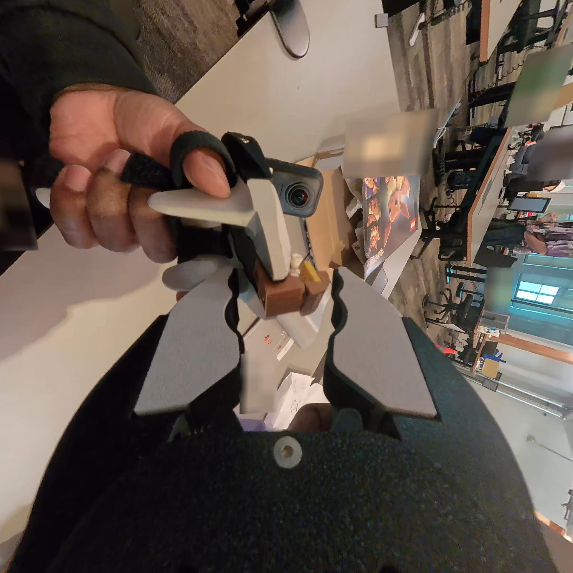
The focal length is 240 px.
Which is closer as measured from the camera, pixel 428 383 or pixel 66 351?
pixel 428 383

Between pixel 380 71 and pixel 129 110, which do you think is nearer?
pixel 129 110

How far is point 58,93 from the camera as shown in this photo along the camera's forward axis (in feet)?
0.47

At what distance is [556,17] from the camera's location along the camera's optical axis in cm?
250.3

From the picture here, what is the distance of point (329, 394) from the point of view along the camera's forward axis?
0.08 meters

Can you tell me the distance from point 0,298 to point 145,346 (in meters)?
0.26

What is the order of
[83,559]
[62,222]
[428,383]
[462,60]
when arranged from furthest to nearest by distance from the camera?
1. [462,60]
2. [62,222]
3. [428,383]
4. [83,559]

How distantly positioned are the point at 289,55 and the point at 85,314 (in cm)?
44.9

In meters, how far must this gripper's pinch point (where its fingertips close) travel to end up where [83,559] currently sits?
0.12

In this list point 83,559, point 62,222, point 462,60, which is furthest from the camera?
point 462,60

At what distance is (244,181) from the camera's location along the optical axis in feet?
0.40

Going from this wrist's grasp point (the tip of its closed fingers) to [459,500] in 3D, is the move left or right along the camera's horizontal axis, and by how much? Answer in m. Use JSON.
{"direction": "right", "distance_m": 0.032}

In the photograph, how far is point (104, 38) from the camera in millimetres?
156

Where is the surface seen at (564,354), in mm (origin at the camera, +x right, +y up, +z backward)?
(5485, -1344, -4738)

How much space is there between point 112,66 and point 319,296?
19.8 cm

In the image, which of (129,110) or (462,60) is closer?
(129,110)

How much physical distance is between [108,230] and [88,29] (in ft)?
0.43

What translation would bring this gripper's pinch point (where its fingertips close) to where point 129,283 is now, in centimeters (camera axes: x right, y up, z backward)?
(-18.7, -0.6, -14.4)

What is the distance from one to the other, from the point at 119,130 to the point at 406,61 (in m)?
2.79

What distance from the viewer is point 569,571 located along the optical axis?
17.47 inches

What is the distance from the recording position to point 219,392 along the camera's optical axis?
6.7 cm

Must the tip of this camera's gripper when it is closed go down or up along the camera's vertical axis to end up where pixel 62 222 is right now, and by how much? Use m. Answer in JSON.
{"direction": "up", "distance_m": 0.025}

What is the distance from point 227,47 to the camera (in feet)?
3.50

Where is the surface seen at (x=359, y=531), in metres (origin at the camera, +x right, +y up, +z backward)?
(0.012, -0.041, -0.040)

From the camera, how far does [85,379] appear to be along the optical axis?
28.0 centimetres

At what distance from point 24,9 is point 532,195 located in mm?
4418

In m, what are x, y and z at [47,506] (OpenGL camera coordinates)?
(-0.044, -0.041, -0.045)
